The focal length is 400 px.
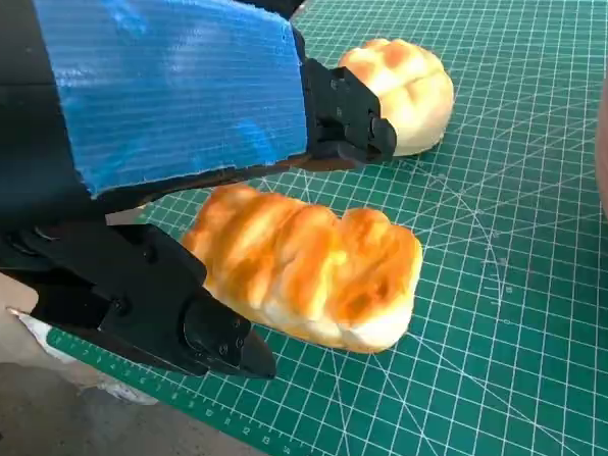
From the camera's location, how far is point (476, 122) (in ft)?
0.822

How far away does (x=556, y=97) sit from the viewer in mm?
252

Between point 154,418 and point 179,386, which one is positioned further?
point 154,418

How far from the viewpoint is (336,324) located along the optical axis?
6.11 inches

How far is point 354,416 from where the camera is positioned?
16.3 cm

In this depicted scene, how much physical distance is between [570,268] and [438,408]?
9.2 cm

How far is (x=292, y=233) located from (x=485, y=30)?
25.6 centimetres

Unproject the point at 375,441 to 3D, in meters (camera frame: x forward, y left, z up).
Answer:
(0.156, -0.028, -0.084)

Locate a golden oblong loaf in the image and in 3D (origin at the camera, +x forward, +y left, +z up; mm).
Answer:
(309, 270), at (160, -2, -17)

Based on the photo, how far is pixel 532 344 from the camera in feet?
0.550

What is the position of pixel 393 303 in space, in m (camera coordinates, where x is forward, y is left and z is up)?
(0.150, -0.033, -0.028)

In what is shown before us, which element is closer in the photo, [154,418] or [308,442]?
[308,442]

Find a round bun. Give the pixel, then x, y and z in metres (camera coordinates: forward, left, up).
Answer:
[406, 88], at (0.220, -0.057, 0.077)

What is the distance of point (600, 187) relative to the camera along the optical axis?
15.2 centimetres

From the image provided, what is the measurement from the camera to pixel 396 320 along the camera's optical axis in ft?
0.499

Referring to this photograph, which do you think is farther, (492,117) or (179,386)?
(492,117)

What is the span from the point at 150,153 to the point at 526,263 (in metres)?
0.185

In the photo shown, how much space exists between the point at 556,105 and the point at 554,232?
100 mm

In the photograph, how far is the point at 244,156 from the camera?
0.074 metres
